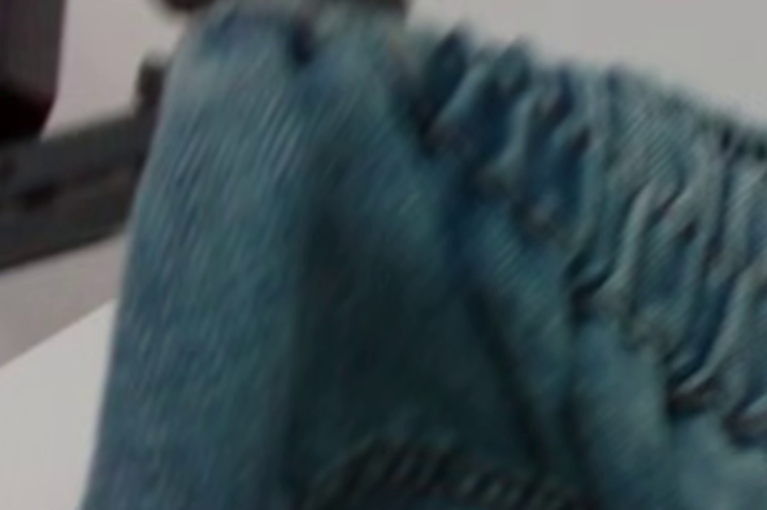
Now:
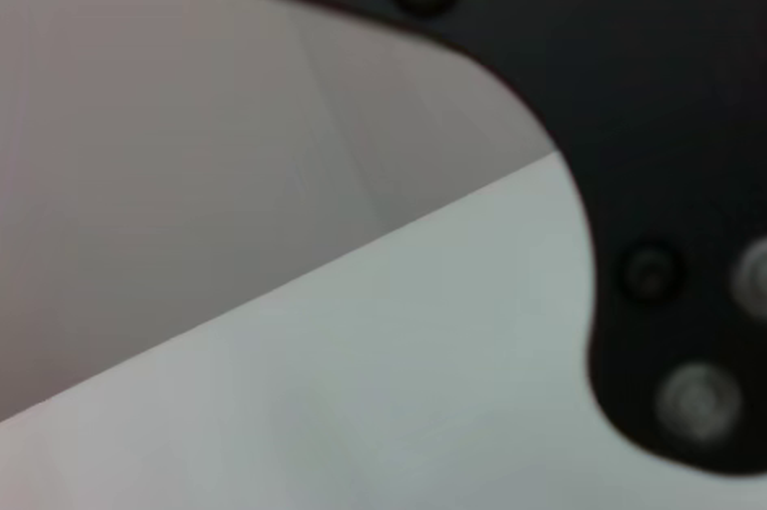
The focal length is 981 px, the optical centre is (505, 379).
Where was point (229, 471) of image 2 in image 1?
out of view
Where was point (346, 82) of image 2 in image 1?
out of view
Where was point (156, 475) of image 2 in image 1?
out of view
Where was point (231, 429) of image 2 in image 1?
out of view
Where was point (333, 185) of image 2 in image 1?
out of view
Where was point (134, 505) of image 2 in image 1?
out of view
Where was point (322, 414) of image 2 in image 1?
out of view
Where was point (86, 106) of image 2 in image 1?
out of view
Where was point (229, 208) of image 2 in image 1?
out of view
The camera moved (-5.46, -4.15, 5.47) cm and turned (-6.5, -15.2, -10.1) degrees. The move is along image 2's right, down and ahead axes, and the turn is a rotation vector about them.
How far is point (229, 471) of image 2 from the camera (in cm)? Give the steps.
Same point in image 1: out of view, so can't triangulate
Depth by eye ~ 51.3 cm
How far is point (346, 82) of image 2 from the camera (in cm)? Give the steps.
Same point in image 1: out of view, so can't triangulate
Depth by eye ~ 81.5 cm
